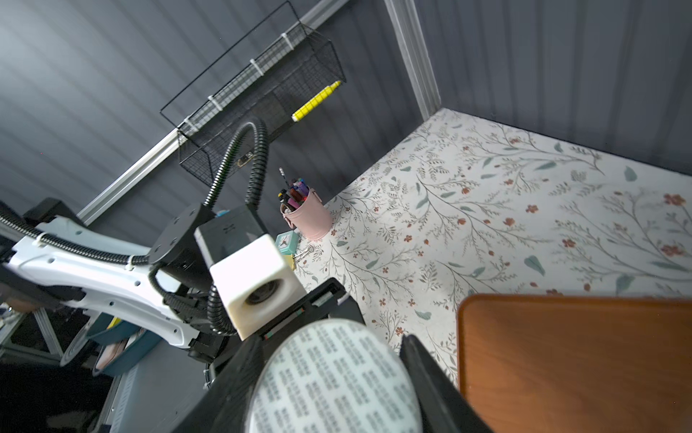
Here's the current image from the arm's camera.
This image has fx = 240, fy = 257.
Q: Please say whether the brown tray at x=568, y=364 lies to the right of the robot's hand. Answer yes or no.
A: Yes.
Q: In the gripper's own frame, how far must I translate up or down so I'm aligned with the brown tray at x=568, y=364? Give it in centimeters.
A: 18.3 down
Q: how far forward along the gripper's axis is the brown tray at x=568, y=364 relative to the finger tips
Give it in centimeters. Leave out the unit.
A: 11.7
